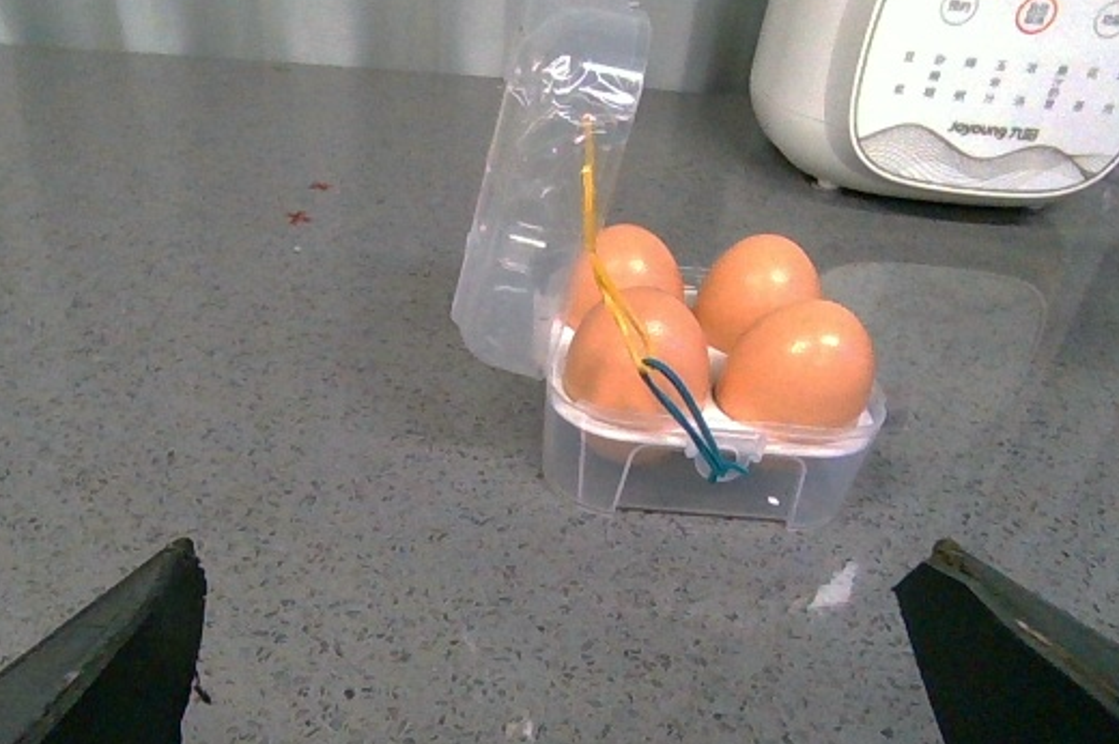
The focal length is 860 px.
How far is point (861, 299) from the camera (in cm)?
39.8
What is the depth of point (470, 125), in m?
0.606
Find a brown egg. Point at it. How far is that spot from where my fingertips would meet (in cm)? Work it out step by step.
Where the fingertips would meet: pixel (551, 572), depth: about 10.2 cm
Brown egg: pixel (801, 368), depth: about 23.5 cm
Ahead = object depth - fingertip depth = 23.5 - 10.2 = 13.3 cm
Right of the fingertips: about 8.0 cm
Down from the fingertips: about -2.8 cm
Straight-line distance = sqrt(ahead^2 + right^2 + down^2) = sqrt(13.3^2 + 8.0^2 + (-2.8)^2) = 15.8 cm
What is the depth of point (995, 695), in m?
0.086
